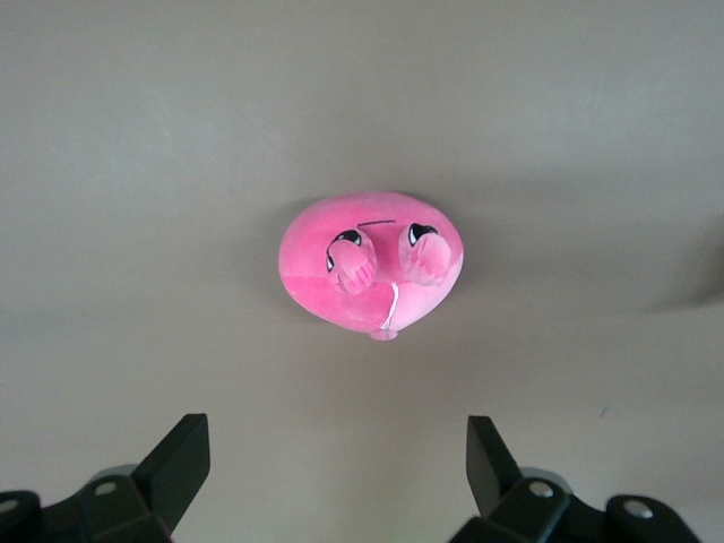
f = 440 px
How far must the end effector move forward until its tips are level with the pink toy @ (370, 265)? (in centimetres)
18.4 cm
does the gripper need to shift left to line up with the pink toy @ (370, 265)
no
